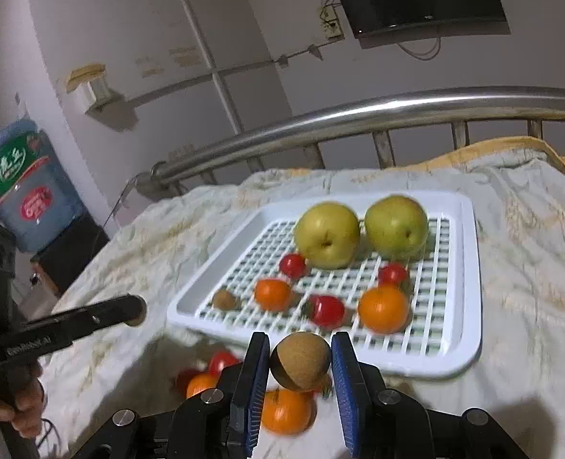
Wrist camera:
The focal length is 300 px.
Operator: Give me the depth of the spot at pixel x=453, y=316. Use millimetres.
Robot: 206 millimetres
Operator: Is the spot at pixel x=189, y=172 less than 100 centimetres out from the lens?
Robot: yes
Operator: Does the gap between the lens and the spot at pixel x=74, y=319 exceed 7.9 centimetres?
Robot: yes
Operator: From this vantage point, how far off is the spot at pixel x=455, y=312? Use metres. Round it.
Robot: 0.21 metres
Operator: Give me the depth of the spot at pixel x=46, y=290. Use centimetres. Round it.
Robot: 46 centimetres
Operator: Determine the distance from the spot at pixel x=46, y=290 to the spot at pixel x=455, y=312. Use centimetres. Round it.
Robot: 69 centimetres
